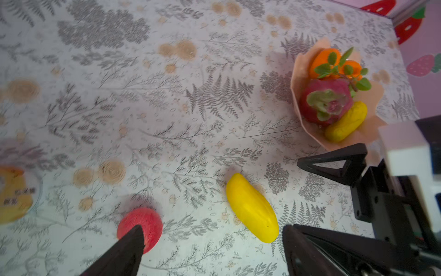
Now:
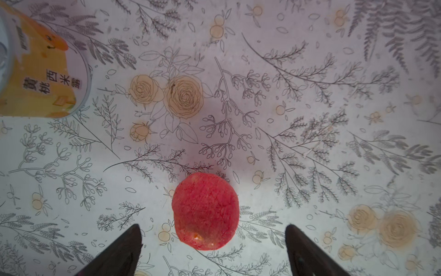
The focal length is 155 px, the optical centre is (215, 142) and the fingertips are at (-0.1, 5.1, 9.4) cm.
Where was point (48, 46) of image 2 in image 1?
[13, 176]
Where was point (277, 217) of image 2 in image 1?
[192, 217]
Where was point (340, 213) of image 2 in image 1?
[225, 198]
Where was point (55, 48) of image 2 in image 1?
[17, 176]
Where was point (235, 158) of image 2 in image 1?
[155, 193]
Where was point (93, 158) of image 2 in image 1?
[51, 237]
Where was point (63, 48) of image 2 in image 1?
[21, 173]
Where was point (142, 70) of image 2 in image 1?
[80, 165]
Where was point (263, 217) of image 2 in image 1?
[184, 221]
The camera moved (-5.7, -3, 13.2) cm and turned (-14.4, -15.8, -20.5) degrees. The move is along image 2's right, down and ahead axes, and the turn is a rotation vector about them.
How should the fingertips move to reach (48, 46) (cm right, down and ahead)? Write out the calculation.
In image 1: (13, 176)
Lens distortion: small
With the camera's turn undone = (13, 176) rotated by (14.4, 15.8, 20.5) degrees = (102, 84)
Shift in x = 102 - 48 = 54 px
Pixels from centre = 102 - 215 = -113 px
Depth = (focal length * move right - pixels from centre * move ahead) / shift = (155 * (-5.7) - (-113) * 13.2) / 54 = (-883.5 - (-1491.6)) / 54 = 608.1 / 54 = 11.3 cm
Right of the camera: about -12.2 cm
Down from the camera: about -6.7 cm
From the fingertips = (right, down, depth) - fingertips = (-12.2, -6.7, 11.3) - (-0.1, 5.1, 9.4) = (-12.1, -11.8, 1.9) cm
Is that point where the fingertips would close? no
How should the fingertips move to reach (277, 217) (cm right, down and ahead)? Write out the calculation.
In image 1: (192, 217)
Lens distortion: small
With the camera's turn undone = (192, 217) rotated by (14.4, 15.8, 20.5) degrees = (218, 169)
Shift in x = 218 - 277 = -59 px
Pixels from centre = 218 - 215 = 3 px
Depth = (focal length * move right - pixels from centre * move ahead) / shift = (155 * (-5.7) - 3 * 13.2) / (-59) = (-883.5 - 39.6) / (-59) = -923.1 / (-59) = 15.6 cm
Right of the camera: about 6.3 cm
Down from the camera: about 7.1 cm
From the fingertips = (right, down, depth) - fingertips = (6.3, 7.1, 15.6) - (-0.1, 5.1, 9.4) = (6.4, 2.0, 6.2) cm
Is that point where the fingertips would close? no
